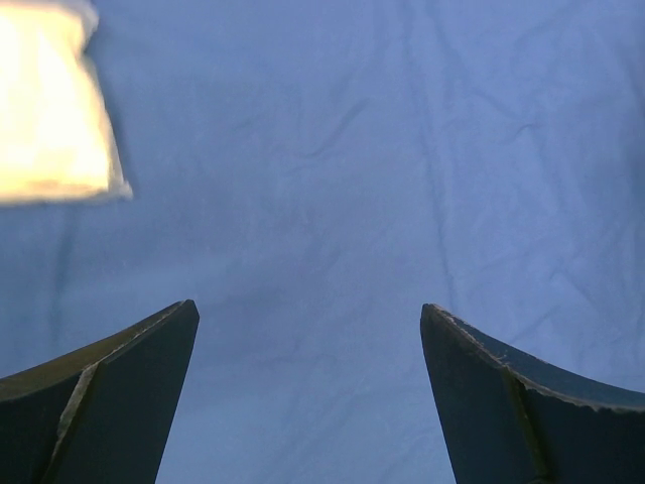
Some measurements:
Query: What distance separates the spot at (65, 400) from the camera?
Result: about 7.2 centimetres
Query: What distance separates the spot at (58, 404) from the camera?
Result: about 7.1 centimetres
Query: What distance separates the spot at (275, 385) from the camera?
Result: about 29.4 centimetres
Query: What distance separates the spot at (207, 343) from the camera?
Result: about 27.6 centimetres
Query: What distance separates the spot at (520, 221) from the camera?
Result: about 36.6 centimetres
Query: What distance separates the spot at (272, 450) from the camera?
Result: about 29.7 centimetres
